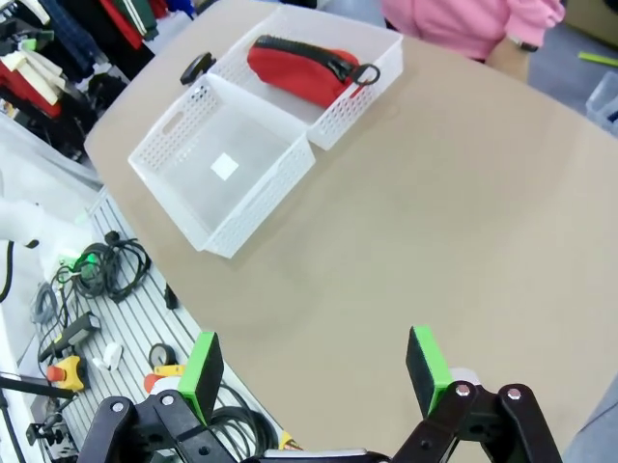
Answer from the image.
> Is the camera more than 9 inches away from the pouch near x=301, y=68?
yes
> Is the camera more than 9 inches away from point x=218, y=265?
yes
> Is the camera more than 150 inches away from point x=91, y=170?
no
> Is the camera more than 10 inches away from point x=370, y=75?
yes
